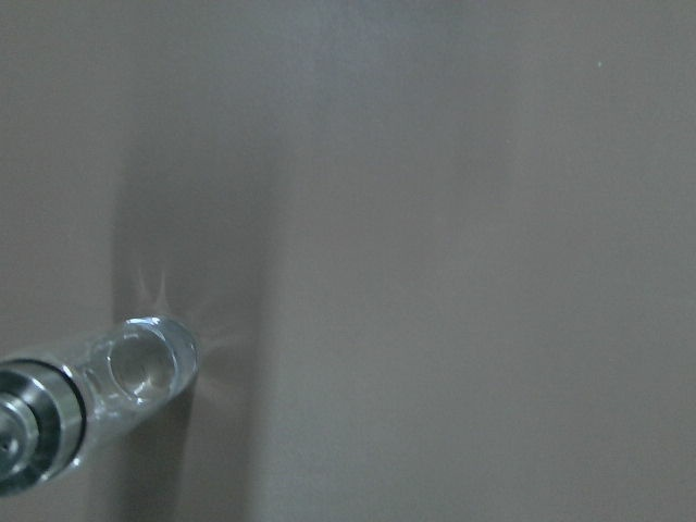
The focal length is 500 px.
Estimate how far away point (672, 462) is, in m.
0.365
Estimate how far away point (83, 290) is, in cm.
35.7
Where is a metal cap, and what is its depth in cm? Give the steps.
Position in the image: (41, 410)
Opposite edges: (42, 363), (42, 481)
Apparent size = 481 - 363 = 118 px
Physical size ≈ 4.5 cm
Depth = focal length × physical size / apparent size = 500 × 4.5 / 118 = 19.1 cm
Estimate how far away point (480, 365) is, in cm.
36.3
